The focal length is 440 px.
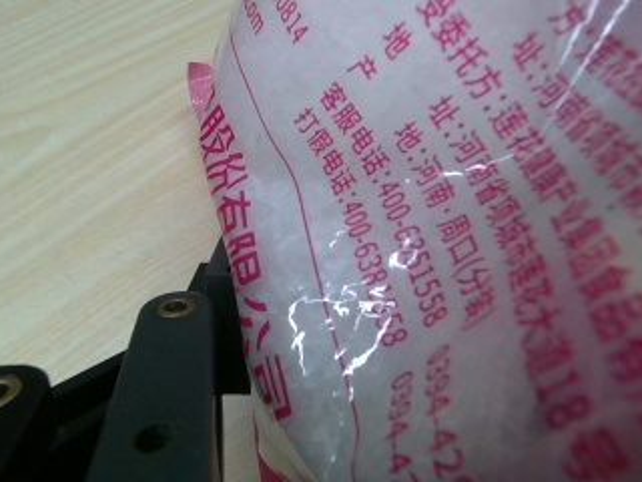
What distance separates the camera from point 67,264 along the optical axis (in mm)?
129

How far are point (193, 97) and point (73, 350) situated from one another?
0.281 feet

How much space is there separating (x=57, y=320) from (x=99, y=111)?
3.34 inches

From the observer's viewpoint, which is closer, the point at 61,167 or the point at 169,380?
the point at 169,380

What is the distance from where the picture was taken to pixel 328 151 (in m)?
0.088

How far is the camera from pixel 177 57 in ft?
0.585

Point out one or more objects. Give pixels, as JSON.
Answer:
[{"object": "printed film", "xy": [492, 223]}]

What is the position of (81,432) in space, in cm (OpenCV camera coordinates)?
(-3.4, 2.7, 6.1)

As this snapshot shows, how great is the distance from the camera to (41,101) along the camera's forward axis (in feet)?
0.550

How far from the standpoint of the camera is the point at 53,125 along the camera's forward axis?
160 millimetres

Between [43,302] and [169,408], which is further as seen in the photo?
[43,302]

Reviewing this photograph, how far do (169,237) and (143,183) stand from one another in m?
0.025

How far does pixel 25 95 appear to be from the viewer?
170 millimetres

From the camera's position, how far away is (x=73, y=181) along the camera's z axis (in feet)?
0.477

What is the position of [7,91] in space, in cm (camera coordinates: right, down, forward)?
(-12.8, -6.1, 17.2)

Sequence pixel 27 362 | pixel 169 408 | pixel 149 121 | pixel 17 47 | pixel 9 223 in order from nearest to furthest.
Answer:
1. pixel 169 408
2. pixel 27 362
3. pixel 9 223
4. pixel 149 121
5. pixel 17 47

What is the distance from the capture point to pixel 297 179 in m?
0.088

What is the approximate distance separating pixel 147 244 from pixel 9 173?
6.4 cm
